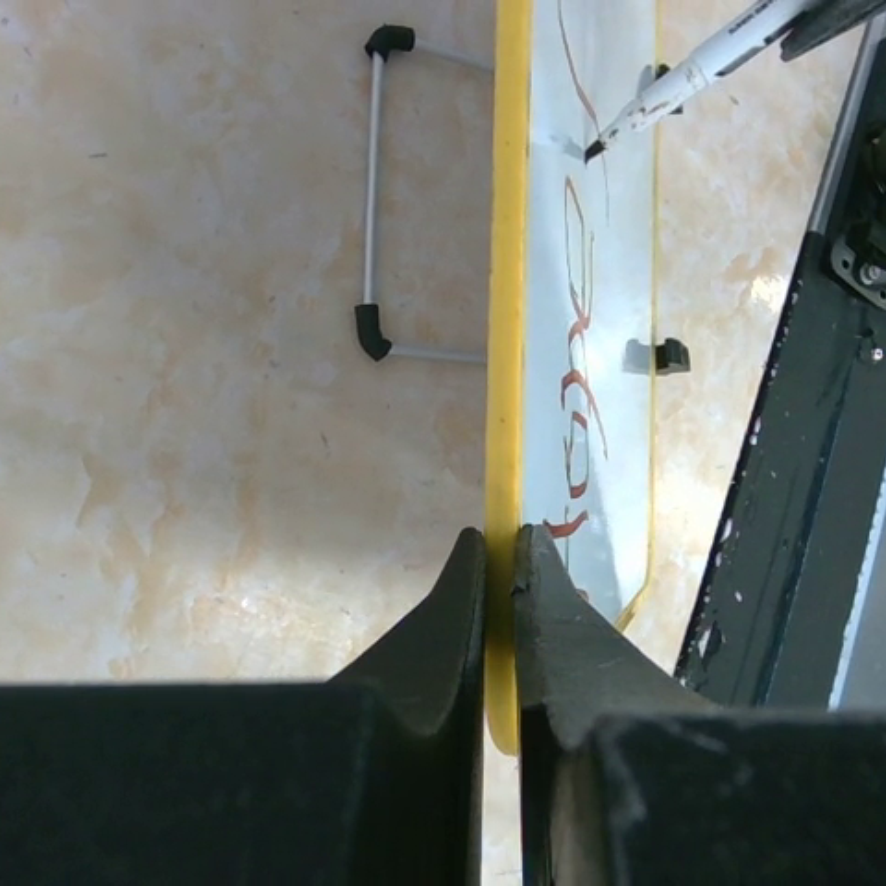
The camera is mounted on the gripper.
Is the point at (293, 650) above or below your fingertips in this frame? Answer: below
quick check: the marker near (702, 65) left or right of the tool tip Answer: right
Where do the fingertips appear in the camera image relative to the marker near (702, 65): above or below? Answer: below
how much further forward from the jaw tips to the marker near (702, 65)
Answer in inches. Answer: 4.6
